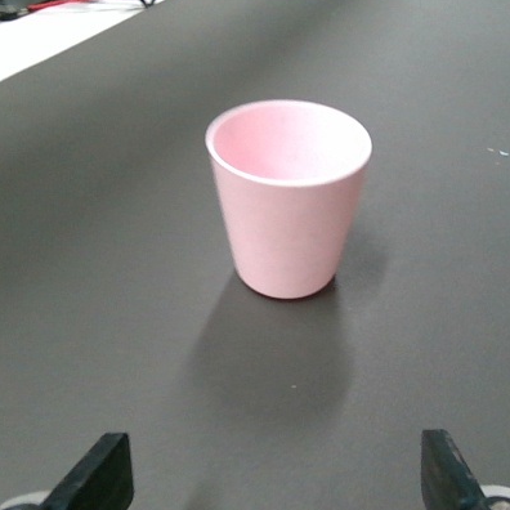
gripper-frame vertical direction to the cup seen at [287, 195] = up
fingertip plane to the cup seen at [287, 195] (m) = 0.052
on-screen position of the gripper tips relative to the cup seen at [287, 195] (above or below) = below
